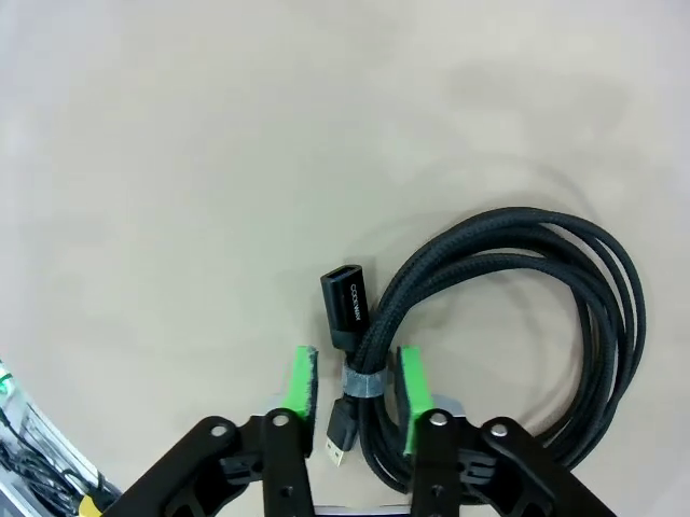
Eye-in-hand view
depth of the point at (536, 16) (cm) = 12.6
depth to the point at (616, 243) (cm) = 13.1
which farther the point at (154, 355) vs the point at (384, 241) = point at (154, 355)
